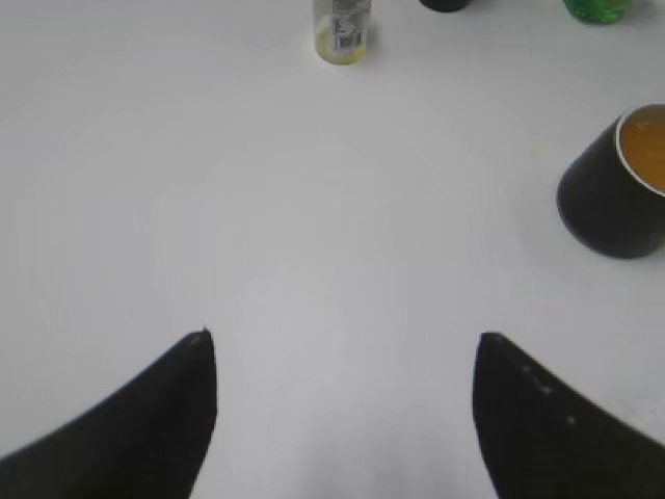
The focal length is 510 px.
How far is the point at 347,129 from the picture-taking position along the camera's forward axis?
0.467 metres

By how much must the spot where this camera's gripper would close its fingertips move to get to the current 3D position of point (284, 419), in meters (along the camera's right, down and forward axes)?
(-0.039, 0.099, 0.246)

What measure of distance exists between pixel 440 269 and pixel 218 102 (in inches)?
10.19

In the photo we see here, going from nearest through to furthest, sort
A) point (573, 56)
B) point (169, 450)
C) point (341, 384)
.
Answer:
1. point (169, 450)
2. point (341, 384)
3. point (573, 56)

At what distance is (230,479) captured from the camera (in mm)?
352

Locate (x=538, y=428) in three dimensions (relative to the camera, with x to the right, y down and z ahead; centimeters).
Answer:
(3.4, 3.3, 8.7)

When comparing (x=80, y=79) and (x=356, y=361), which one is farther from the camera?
(x=80, y=79)

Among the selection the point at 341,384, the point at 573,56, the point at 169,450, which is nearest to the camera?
the point at 169,450

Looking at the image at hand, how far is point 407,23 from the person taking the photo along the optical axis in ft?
1.692

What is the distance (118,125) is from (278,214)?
180 millimetres

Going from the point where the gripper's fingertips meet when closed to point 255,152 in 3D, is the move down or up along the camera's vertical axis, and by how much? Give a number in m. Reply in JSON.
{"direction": "up", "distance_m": 0.107}

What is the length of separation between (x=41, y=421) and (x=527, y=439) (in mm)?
386

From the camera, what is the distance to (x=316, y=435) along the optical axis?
36.1 cm

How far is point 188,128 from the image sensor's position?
473 millimetres

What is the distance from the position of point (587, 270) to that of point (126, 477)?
400 millimetres

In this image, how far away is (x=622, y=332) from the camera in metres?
0.382

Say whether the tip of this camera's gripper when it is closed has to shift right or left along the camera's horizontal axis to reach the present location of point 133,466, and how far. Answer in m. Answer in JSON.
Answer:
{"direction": "left", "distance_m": 0.032}

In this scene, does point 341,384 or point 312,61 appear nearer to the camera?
point 341,384

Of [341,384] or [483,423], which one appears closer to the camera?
[483,423]

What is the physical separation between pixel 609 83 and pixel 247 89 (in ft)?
1.106

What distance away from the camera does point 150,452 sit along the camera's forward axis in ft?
0.275

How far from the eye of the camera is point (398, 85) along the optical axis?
48.5cm

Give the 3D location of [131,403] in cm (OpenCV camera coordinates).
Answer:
(-3.4, 2.8, 8.5)

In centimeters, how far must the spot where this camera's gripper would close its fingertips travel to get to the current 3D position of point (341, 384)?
26.6

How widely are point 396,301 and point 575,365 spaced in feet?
0.445

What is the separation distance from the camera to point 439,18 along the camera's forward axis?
0.517 meters

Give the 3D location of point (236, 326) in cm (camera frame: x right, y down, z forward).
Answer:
(-7.7, 7.1, 39.5)
